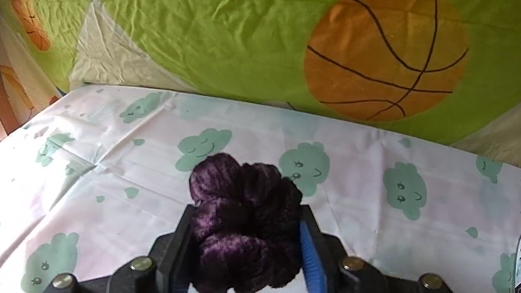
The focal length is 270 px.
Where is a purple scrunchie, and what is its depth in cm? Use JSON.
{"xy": [246, 231], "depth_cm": 10.0}
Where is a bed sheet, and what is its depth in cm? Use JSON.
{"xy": [33, 196], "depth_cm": 20.1}
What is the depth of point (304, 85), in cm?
25.5
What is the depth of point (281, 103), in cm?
28.9
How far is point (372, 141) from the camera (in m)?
0.25
